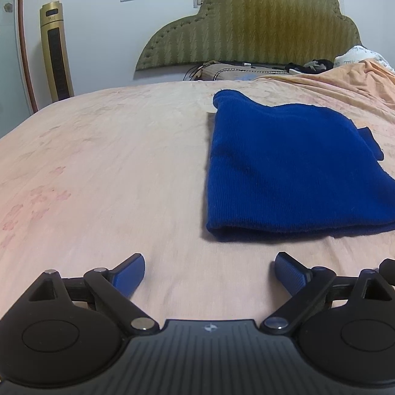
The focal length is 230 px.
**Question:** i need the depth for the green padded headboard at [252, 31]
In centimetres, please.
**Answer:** That's 118.2 centimetres.

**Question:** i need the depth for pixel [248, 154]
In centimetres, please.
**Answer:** That's 20.6 centimetres.

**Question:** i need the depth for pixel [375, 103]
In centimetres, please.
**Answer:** That's 43.8 centimetres.

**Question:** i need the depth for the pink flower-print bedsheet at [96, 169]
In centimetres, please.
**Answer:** That's 25.8 centimetres.

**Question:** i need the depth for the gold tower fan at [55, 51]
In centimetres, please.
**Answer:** That's 84.6 centimetres.

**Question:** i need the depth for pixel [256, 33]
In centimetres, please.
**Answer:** That's 119.2 centimetres.

